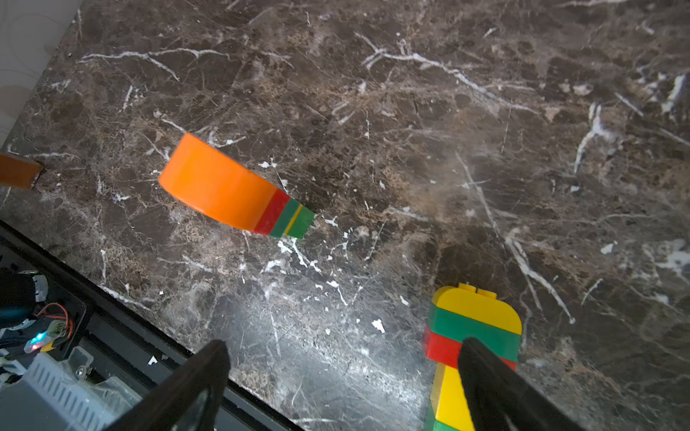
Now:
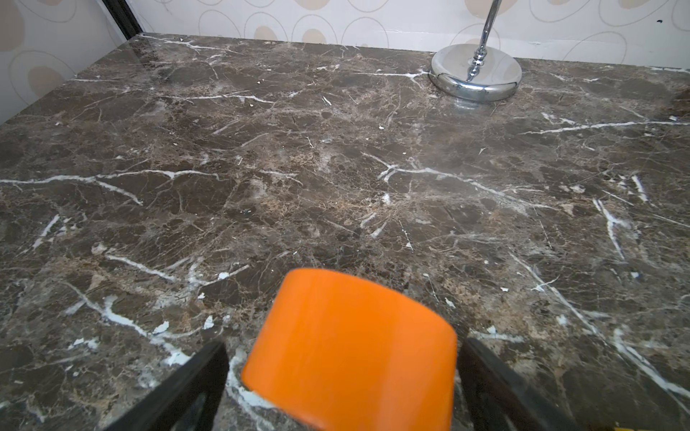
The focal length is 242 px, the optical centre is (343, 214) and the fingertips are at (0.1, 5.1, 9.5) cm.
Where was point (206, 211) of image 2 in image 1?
[220, 89]
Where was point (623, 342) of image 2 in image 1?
[514, 238]
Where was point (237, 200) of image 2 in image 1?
[241, 81]
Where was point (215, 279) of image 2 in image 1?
[224, 143]
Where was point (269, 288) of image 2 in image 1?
[257, 155]
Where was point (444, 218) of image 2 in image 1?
[408, 112]
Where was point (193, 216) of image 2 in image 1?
[211, 92]
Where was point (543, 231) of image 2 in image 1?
[503, 135]
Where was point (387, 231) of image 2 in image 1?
[353, 120]
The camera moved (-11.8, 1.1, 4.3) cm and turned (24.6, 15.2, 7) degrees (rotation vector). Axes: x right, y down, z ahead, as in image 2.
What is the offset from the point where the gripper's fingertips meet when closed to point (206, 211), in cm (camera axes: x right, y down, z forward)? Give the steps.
Match in image 1: (220, 89)
Lens distortion: small
Without the rotation = (220, 89) rotated by (-24.6, -15.2, -7) degrees = (135, 212)
Parallax in x = 135 - 206 = -71 px
Pixels from centre = 135 - 343 = -208 px
Depth = (focal length * move right - pixels from centre * move ahead) / parallax = (242 * (-11.8) - (-208) * 4.3) / (-71) = (-2855.6 - (-894.4)) / (-71) = -1961.2 / (-71) = 27.6 cm
Right of the camera = (x - centre x) * depth / focal length = (206 - 343) * 27.6 / 242 = -15.6 cm
Down from the camera = (y - centre y) * depth / focal length = (211 - 214) * 27.6 / 242 = -0.3 cm
From the fingertips = (right, down, depth) - fingertips = (-15.6, -0.3, 27.6) - (0.1, 5.1, 9.5) = (-15.7, -5.4, 18.1) cm
Would closing now pinch that exact spot? no
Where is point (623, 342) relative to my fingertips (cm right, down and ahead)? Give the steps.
Match in image 1: (514, 238)
Lens distortion: small
Without the rotation = (514, 238) rotated by (-24.6, -15.2, -7) degrees = (452, 325)
Parallax in x = 452 - 623 = -171 px
Pixels from centre = 452 - 343 = 109 px
Depth = (focal length * move right - pixels from centre * move ahead) / parallax = (242 * (-11.8) - 109 * 4.3) / (-171) = (-2855.6 - 468.7) / (-171) = -3324.3 / (-171) = 19.4 cm
Right of the camera ≈ 22.5 cm
Down from the camera ≈ 9.7 cm
From the fingertips = (right, down, depth) - fingertips = (22.5, 9.7, 19.4) - (0.1, 5.1, 9.5) = (22.4, 4.6, 9.9) cm
Would closing now pinch that exact spot? no
